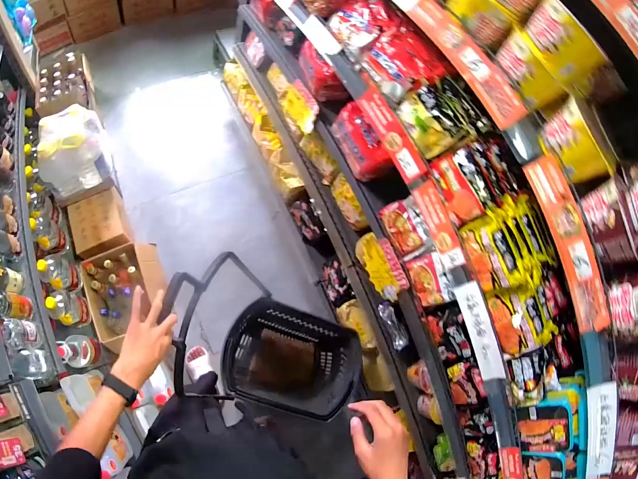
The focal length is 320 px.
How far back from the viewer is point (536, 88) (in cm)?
39.9

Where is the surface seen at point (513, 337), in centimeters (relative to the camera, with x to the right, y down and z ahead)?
(46.2, 21.1, 61.6)

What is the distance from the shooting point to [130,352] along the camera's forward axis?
423 mm

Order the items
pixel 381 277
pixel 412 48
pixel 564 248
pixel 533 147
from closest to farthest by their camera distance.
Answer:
pixel 564 248 < pixel 533 147 < pixel 412 48 < pixel 381 277

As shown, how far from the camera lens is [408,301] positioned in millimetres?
909

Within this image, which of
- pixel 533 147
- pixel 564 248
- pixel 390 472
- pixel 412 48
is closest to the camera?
pixel 390 472

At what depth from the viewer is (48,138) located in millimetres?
774

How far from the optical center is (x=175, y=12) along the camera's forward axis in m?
1.88

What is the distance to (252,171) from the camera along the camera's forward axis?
1.58m

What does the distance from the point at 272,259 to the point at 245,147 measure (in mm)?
591

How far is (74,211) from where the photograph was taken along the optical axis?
1.02 m

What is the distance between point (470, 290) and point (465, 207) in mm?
188

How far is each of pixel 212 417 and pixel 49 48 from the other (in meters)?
2.74

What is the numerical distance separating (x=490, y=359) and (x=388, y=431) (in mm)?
411

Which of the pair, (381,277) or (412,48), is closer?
(412,48)

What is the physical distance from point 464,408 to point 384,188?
72.9cm

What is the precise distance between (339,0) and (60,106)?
45.75 inches

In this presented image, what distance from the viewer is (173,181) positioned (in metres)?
1.46

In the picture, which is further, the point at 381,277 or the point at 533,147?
the point at 381,277

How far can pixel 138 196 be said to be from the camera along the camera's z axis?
1.41m

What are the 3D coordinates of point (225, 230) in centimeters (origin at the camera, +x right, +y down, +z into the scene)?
(-45.1, -4.6, 150.4)

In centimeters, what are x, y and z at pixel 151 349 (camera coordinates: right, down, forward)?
(-27.6, 18.2, 45.4)

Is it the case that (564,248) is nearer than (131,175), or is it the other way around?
(564,248)
